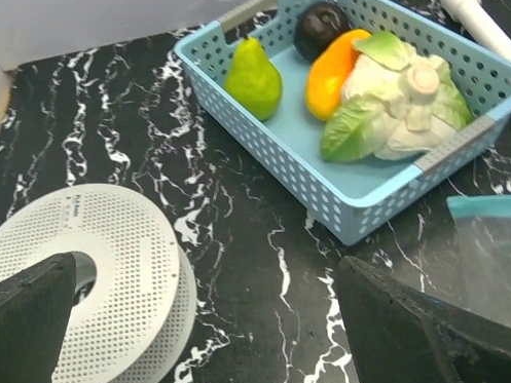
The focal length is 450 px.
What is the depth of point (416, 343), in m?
0.09
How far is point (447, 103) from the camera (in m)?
0.40
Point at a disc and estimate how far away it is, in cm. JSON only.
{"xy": [92, 260], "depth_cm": 38.5}
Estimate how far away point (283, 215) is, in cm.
44.5
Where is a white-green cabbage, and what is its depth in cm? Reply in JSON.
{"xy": [400, 97], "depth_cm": 39.7}
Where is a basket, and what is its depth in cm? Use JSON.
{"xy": [400, 184], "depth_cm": 33.9}
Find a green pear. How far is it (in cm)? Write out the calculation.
Position in the image: (254, 78)
Edges: (232, 56), (280, 100)
Size in pixels = √((280 − 232)² + (100 − 56)²) = 65 px
Actual size ≈ 6.9 cm
Distance from the camera = focal length × actual size ÷ size in pixels = 450 × 6.9 ÷ 65 = 47.8 cm
